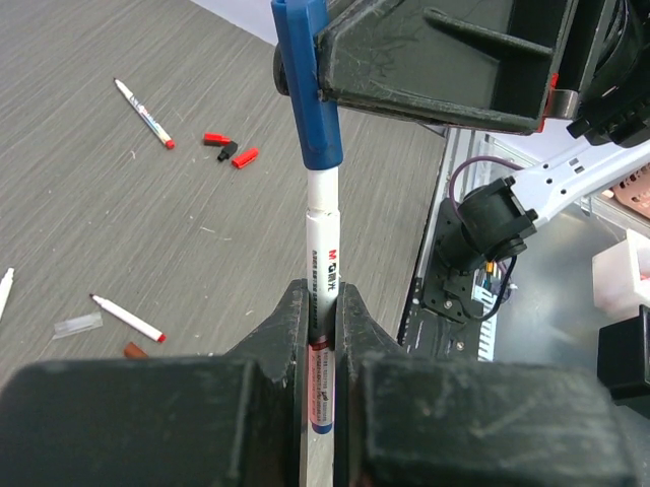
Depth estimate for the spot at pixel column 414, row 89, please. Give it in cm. 10.5
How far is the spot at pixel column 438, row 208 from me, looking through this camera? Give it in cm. 62.1
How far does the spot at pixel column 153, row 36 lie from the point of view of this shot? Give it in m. 0.601
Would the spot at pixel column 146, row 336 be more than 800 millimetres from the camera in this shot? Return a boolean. False
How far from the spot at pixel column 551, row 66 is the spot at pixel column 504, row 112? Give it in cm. 1.8
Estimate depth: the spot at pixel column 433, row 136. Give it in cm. 70.6
